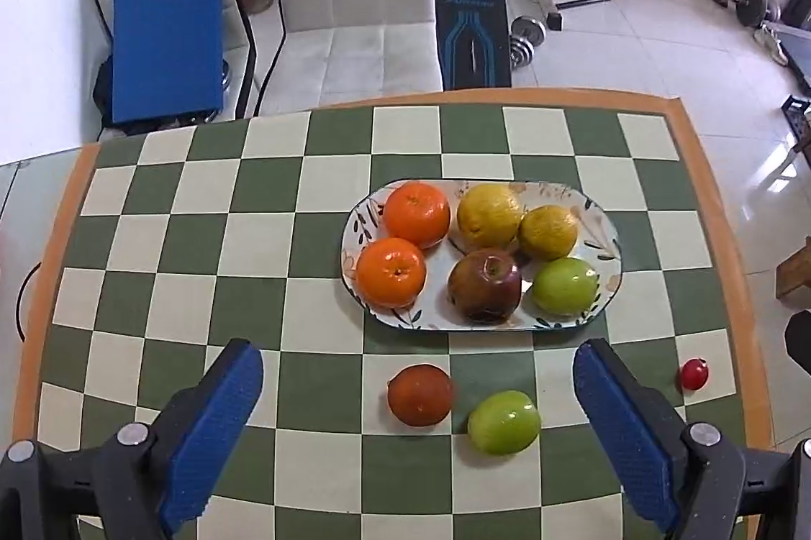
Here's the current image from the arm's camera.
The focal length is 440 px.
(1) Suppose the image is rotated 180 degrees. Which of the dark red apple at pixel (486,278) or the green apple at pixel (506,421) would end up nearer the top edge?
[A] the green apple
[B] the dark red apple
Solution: A
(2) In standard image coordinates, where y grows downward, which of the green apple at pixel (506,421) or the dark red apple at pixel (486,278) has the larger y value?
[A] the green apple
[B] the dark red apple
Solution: A
